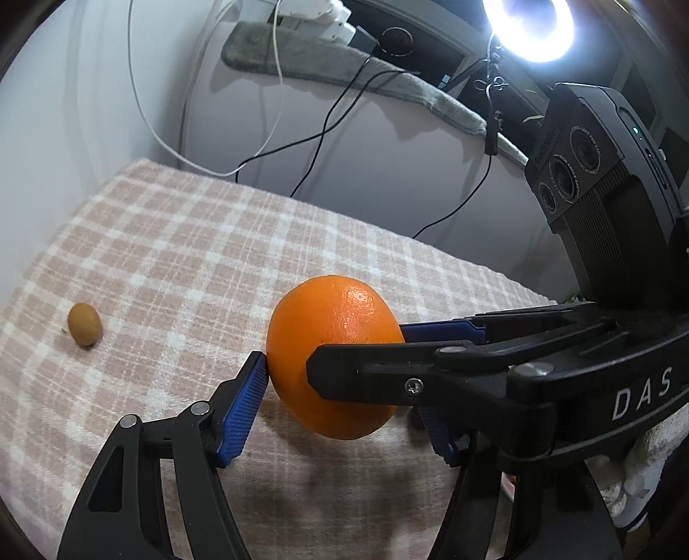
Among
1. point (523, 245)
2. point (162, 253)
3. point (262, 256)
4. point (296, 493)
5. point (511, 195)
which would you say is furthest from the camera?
point (523, 245)

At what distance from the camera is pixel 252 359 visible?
106mm

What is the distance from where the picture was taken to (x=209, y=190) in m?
0.241

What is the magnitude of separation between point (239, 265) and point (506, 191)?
20.06 inches

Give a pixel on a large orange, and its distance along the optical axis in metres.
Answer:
[327,314], 0.101 metres

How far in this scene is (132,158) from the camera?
232 millimetres

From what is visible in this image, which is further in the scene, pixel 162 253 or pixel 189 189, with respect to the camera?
pixel 189 189

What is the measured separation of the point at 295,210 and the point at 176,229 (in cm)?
12.5

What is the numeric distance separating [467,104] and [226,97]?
0.408 metres

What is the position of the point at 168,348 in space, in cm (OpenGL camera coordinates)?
(-10.4, -3.7, -13.4)

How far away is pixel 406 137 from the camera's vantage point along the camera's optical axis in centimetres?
37.3

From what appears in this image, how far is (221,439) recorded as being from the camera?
0.214 feet

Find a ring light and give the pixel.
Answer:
(529, 26)

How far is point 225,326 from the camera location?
162 millimetres

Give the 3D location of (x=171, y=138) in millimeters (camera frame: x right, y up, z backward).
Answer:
(-274, 242, -318)

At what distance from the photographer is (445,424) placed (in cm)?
6.8

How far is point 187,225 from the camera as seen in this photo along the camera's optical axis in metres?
0.201

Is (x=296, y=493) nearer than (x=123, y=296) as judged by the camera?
Yes

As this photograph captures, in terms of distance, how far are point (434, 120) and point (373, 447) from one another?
440 millimetres
